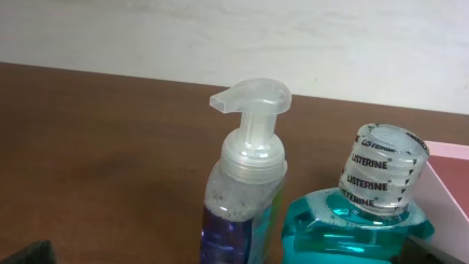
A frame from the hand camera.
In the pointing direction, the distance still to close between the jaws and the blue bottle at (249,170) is 11 centimetres.
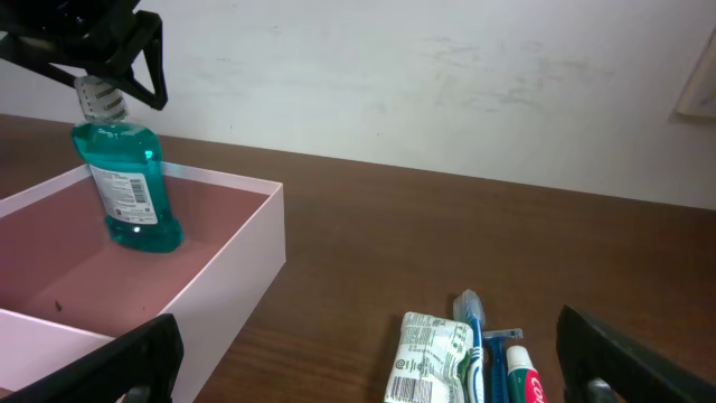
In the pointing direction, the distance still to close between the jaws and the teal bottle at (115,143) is 23 centimetres.
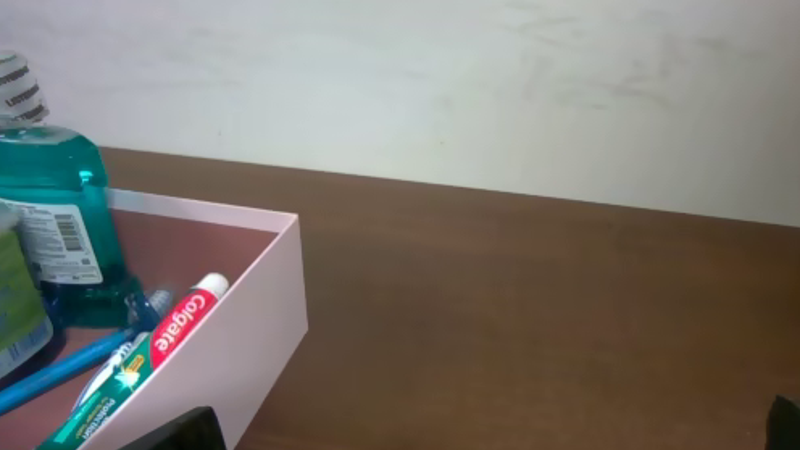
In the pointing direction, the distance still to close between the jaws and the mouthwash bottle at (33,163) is 21 centimetres.
